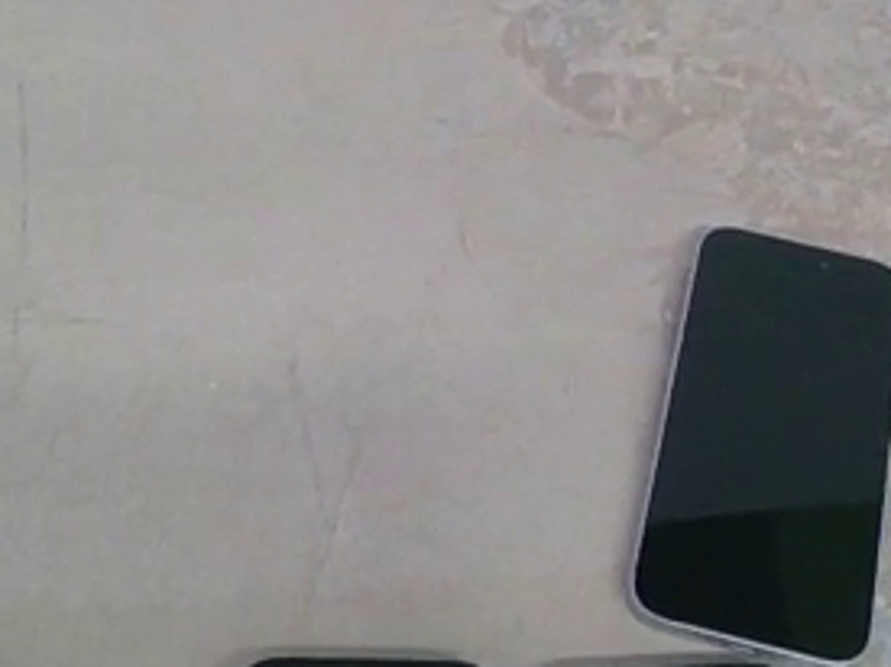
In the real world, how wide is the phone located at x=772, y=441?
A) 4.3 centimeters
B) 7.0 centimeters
B
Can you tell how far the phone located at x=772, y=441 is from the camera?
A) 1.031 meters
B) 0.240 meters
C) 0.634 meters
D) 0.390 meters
D
